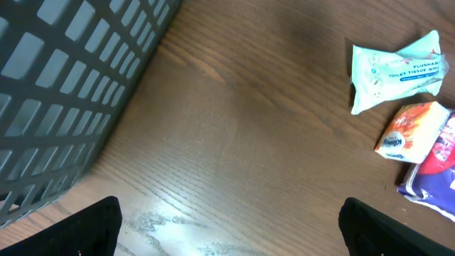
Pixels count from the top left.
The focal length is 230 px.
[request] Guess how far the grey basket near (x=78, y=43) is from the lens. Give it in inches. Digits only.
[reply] 6.4
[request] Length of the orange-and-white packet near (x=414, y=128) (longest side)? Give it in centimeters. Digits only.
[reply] 7.5
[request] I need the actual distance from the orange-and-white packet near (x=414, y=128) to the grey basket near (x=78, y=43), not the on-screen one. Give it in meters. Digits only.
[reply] 0.347
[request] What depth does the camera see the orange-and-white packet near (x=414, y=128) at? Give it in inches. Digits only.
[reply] 10.6
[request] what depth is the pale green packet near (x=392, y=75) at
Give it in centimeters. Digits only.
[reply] 27.8
